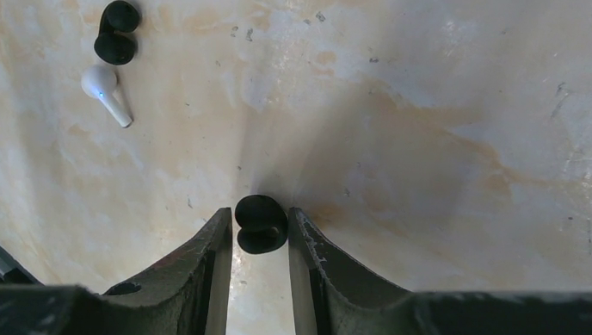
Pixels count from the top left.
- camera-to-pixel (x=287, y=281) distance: 7 inches.
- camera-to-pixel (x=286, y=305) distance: 7 inches.
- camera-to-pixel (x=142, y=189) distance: 8 inches.
